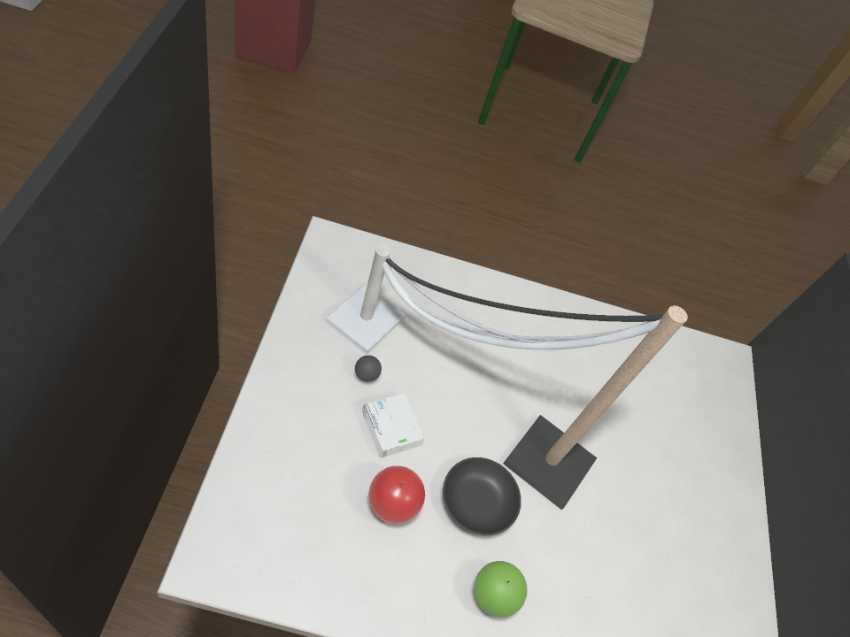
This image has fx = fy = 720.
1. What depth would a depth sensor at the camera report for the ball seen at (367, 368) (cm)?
about 112 centimeters
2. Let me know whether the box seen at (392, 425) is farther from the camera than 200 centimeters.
no
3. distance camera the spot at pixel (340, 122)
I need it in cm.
about 249 centimeters
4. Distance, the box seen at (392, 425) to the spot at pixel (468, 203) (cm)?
about 143 centimeters
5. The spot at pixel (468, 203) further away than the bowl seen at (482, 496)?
yes
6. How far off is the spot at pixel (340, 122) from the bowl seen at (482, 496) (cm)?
about 174 centimeters
